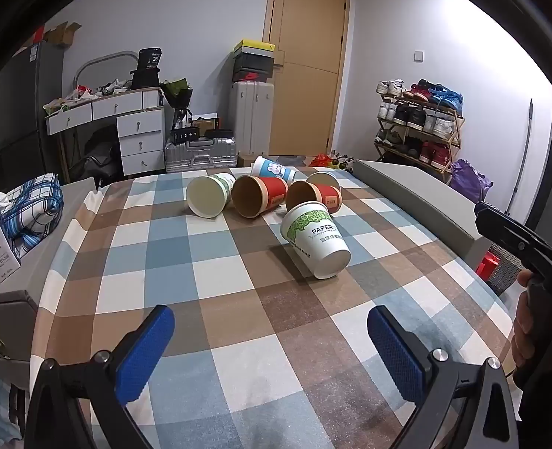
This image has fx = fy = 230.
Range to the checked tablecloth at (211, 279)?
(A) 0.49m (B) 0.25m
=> (B) 0.25m
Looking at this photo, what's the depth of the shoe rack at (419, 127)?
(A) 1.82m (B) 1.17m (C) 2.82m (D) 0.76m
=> (B) 1.17m
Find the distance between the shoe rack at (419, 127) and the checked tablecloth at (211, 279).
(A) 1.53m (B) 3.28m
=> (A) 1.53m
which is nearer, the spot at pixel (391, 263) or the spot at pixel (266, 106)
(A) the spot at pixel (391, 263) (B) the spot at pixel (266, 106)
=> (A) the spot at pixel (391, 263)
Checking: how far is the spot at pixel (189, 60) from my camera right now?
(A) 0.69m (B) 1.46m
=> (B) 1.46m
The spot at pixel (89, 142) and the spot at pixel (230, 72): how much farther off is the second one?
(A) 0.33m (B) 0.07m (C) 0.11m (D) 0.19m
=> (A) 0.33m
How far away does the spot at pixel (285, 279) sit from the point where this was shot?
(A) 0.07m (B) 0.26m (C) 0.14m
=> (B) 0.26m
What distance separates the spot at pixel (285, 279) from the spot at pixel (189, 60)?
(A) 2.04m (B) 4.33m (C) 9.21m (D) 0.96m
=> (A) 2.04m
